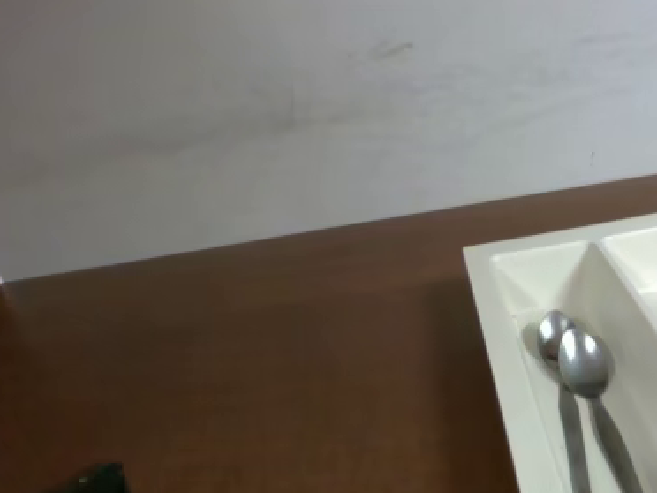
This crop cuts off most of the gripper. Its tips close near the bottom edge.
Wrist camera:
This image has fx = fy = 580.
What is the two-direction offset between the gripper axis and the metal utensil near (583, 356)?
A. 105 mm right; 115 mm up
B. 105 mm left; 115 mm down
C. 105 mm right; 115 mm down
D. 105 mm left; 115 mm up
C.
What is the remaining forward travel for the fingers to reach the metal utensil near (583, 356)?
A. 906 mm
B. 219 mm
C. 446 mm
B.
